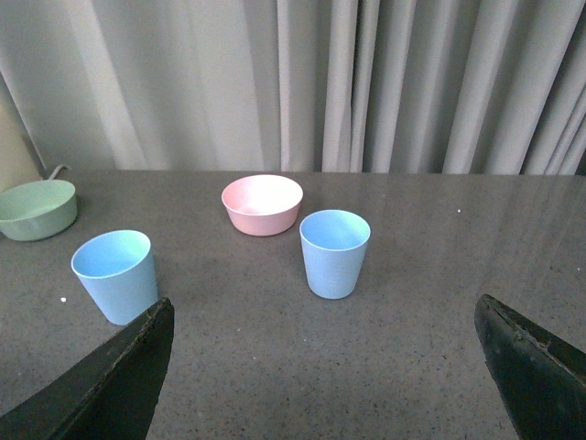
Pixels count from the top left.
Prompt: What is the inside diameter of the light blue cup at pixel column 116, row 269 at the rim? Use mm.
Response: 68 millimeters

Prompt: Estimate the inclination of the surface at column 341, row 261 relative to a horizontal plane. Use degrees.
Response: 81 degrees

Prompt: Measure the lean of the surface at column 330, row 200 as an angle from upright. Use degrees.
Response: 90 degrees

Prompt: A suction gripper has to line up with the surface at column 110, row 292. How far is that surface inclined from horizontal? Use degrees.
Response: 81 degrees

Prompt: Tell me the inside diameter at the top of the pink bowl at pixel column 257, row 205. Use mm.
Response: 112 millimeters

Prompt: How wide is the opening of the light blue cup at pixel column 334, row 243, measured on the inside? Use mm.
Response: 72 millimeters

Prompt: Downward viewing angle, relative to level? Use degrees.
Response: 33 degrees

